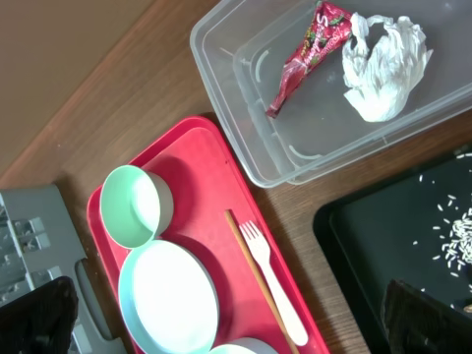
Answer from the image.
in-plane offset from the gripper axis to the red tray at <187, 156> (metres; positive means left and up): [0.062, -0.094]
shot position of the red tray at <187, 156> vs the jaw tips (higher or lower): higher
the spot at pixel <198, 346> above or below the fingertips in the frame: below
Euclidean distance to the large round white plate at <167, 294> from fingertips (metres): 0.420
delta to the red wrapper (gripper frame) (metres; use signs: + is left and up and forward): [-0.105, 0.072, 0.304]
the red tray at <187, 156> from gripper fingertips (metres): 0.372
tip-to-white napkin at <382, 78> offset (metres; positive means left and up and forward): [-0.142, 0.031, 0.239]
